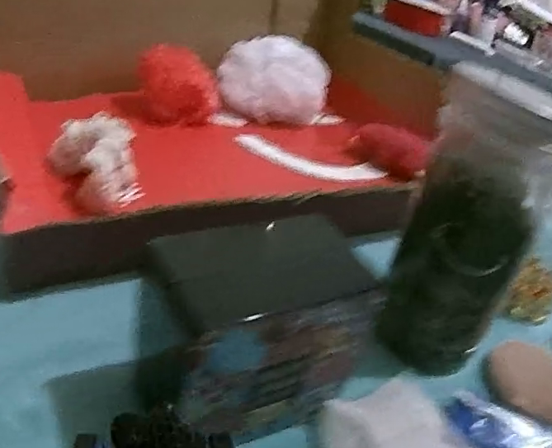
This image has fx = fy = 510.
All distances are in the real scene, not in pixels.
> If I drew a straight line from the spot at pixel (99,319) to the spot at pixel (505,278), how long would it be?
0.170 m.
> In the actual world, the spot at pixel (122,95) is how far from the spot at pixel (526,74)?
1.069 m.
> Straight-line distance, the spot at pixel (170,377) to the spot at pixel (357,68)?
0.423 m.
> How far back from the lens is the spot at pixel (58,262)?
0.202 m.
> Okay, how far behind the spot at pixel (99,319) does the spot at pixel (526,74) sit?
0.923 m.
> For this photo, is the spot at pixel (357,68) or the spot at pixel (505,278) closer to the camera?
The spot at pixel (505,278).
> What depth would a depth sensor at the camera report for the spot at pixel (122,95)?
0.429 m.
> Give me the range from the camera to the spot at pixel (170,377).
0.135 m.
